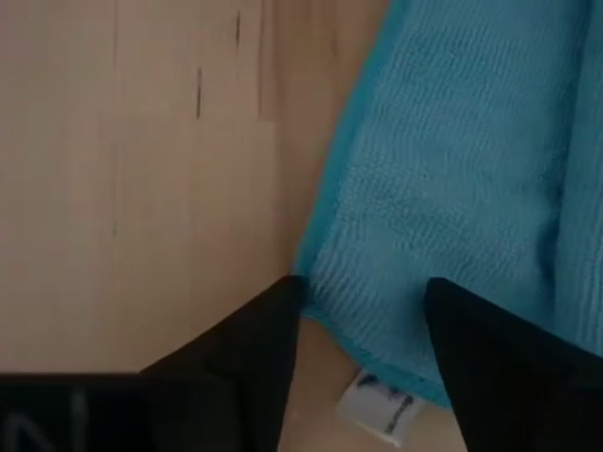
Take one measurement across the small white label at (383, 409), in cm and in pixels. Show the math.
Actual size ≈ 2.0 cm
Edges: (346, 389), (411, 424)
Size in pixels = sqrt((411 - 346)^2 + (424 - 389)^2) = 74 px
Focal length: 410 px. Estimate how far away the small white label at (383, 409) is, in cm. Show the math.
Distance = focal length * actual size / size in pixels = 410 * 2.0 / 74 = 11.1 cm
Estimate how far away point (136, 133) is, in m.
0.096
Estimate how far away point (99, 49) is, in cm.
9.6
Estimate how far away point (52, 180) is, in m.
0.091
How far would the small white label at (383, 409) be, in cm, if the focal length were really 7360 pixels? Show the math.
Distance = focal length * actual size / size in pixels = 7360 * 2.0 / 74 = 198.9 cm
